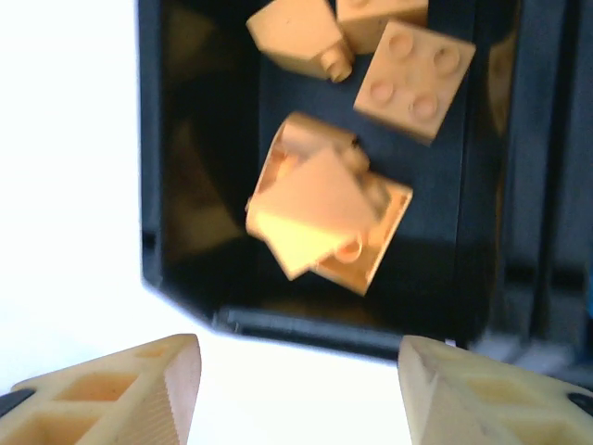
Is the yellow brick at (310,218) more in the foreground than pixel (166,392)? No
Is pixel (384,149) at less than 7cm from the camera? No
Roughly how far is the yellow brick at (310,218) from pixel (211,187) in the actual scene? 54mm
